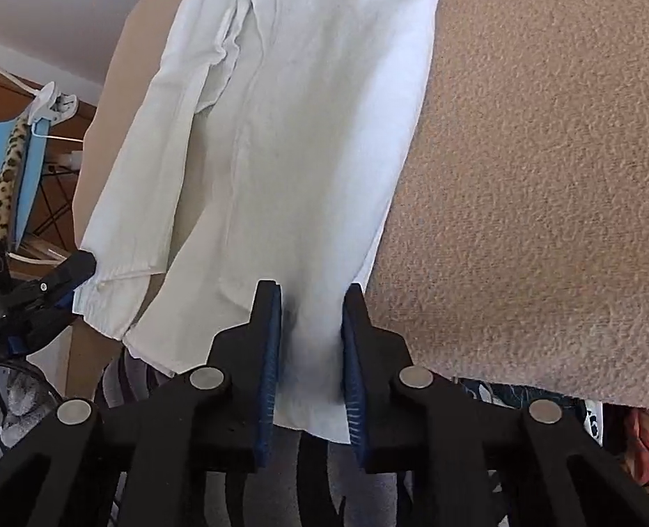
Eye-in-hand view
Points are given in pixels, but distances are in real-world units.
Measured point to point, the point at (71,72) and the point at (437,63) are one hundred eighty-two centimetres apart.
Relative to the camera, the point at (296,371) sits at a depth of thirteen centimetres.
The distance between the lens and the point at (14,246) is sixty-one centimetres.
